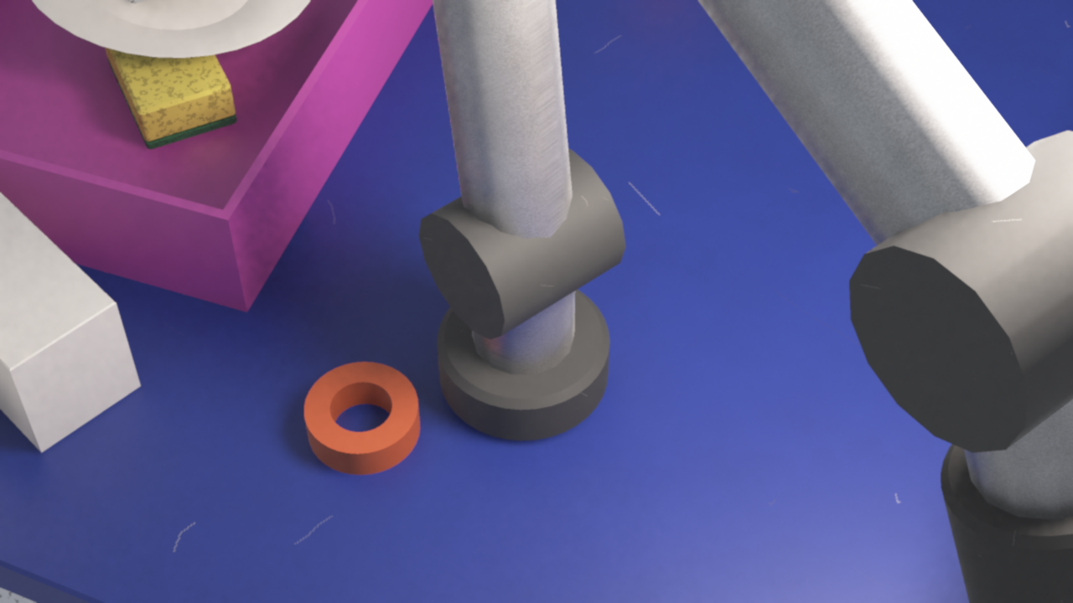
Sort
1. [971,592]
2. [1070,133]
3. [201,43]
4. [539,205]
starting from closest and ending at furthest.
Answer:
[1070,133] < [971,592] < [539,205] < [201,43]

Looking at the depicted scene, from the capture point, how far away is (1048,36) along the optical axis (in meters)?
1.098

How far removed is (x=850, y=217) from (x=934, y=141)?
502 millimetres

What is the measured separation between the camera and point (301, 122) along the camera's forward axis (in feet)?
3.143

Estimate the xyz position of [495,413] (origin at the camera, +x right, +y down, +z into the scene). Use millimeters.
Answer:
(-21, 57, 879)

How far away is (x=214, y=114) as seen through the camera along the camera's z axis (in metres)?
1.031

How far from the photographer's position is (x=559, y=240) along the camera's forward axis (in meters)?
0.814

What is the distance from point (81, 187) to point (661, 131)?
0.343 metres

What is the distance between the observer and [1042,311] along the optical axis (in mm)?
473

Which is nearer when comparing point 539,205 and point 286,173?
point 539,205

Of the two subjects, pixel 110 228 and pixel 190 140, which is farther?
pixel 190 140

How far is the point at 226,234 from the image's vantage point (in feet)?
2.973

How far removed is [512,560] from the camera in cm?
85.2

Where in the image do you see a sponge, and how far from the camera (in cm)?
(173, 95), 101.5 cm

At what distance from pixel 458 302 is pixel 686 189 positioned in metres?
0.219

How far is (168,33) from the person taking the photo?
1038 millimetres

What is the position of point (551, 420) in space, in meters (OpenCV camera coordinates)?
(0.007, 0.061, 0.884)

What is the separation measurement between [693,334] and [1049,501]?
423 millimetres
